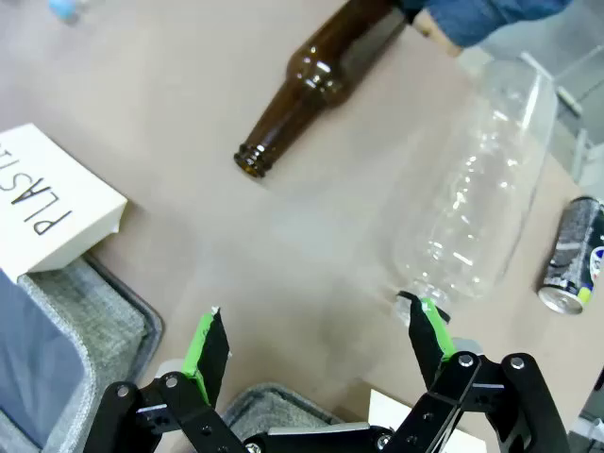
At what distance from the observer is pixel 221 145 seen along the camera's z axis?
0.27 m

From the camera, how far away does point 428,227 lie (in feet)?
0.82

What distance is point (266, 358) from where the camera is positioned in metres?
0.24

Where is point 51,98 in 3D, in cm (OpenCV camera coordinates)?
(-26.3, -14.8, 28.2)

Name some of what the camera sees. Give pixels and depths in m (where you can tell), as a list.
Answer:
- clear plastic bottle (481,199)
- dark blue-black can (570,256): 0.216 m

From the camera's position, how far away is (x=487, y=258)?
0.800 feet

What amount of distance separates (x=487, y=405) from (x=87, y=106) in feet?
1.23

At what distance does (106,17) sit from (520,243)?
0.49 m

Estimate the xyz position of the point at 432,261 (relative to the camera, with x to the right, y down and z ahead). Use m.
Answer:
(0.102, 0.019, 0.244)

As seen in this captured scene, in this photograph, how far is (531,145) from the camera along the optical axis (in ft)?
0.80

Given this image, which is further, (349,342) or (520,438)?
(349,342)

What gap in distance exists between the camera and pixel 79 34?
29.5 cm

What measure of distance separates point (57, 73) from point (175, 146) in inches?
7.88

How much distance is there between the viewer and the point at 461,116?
0.851ft

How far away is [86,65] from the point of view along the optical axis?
287mm

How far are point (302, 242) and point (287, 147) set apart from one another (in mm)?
70

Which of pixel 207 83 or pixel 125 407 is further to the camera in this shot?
pixel 207 83
